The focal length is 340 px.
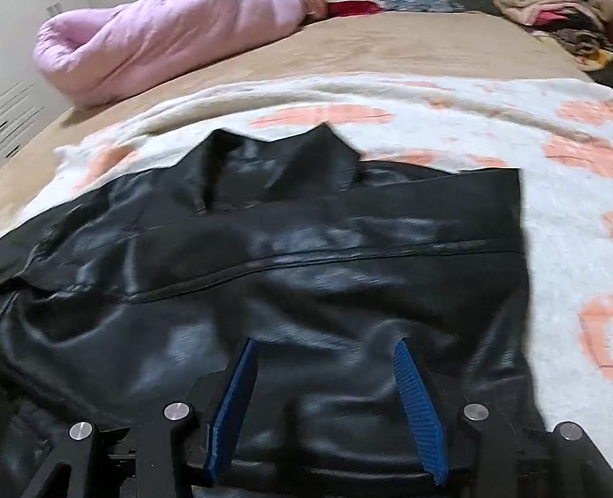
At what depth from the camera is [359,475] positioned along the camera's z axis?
0.379 feet

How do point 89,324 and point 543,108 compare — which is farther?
point 543,108

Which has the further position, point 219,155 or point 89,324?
point 219,155

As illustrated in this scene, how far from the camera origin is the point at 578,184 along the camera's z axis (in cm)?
23.0

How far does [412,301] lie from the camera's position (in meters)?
0.154

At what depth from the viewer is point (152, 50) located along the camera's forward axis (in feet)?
2.581

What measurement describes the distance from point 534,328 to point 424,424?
13.0 centimetres

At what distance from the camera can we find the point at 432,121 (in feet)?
1.146

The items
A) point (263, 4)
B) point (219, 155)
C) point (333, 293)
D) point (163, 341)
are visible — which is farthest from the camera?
point (263, 4)

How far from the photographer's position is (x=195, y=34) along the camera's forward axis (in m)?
0.799

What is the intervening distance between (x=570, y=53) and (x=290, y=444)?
1.516 metres

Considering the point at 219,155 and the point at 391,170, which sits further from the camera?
the point at 219,155

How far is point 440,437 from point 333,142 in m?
0.259

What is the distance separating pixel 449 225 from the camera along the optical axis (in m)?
0.173

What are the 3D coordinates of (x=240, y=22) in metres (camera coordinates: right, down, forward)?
(-0.212, -0.696, 0.853)

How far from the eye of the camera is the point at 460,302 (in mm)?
149

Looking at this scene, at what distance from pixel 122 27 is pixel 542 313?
111.2 cm

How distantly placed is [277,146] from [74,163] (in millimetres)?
401

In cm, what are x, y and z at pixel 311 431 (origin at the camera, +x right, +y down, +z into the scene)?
(0.1, 7.9, 13.1)

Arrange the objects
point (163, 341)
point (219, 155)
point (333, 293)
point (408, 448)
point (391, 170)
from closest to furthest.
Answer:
point (408, 448) → point (333, 293) → point (163, 341) → point (391, 170) → point (219, 155)

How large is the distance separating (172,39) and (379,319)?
99.3 centimetres

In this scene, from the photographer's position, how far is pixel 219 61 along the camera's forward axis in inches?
35.00

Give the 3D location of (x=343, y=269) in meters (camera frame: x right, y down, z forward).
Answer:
(0.019, 0.011, 0.175)
